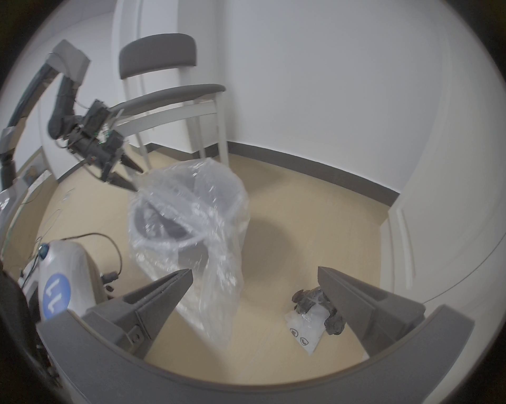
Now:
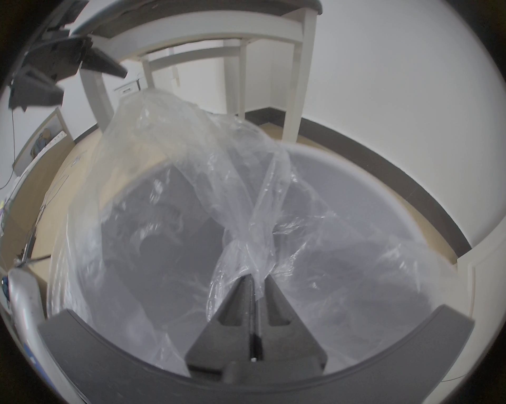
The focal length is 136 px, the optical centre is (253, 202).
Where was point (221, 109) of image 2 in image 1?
[187, 148]
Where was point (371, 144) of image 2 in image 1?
[293, 152]
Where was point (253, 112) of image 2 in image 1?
[209, 147]
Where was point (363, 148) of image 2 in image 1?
[289, 156]
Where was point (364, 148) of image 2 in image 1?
[290, 156]
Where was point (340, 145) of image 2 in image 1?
[274, 159]
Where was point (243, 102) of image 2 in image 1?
[201, 142]
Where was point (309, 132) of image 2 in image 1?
[252, 154]
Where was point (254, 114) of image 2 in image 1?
[211, 147]
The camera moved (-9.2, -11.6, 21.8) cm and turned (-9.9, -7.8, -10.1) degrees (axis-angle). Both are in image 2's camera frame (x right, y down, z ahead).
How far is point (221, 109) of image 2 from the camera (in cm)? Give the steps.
Match in image 1: (187, 148)
Lens distortion: too large to triangulate
Estimated depth ≈ 53.1 cm
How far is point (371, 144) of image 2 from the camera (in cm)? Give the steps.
Match in image 1: (293, 152)
Lens distortion: too large to triangulate
Estimated depth ≈ 40.8 cm
